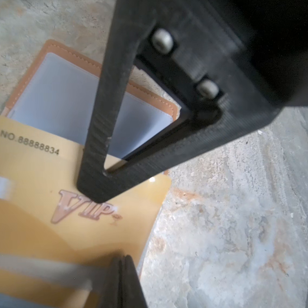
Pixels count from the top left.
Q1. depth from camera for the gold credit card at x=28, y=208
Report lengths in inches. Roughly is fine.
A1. 3

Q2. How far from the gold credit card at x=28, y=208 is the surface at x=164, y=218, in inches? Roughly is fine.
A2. 3

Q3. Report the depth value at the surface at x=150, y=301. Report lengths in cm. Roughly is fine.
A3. 11

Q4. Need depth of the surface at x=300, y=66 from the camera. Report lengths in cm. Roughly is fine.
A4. 6

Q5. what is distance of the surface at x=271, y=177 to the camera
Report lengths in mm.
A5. 209

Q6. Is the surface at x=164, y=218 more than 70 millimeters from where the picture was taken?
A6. yes

